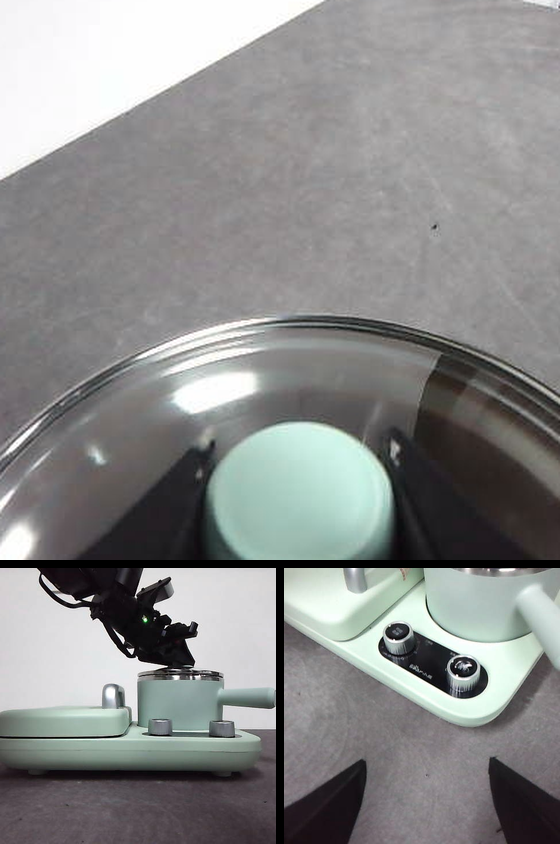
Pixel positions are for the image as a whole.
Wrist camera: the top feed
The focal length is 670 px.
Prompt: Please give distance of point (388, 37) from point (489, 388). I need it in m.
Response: Around 0.541 m

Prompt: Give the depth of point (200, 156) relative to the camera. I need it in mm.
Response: Around 514 mm

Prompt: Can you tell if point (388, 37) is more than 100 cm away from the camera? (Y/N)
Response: N

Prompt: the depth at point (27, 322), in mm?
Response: Around 395 mm

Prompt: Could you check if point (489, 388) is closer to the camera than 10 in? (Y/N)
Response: Y

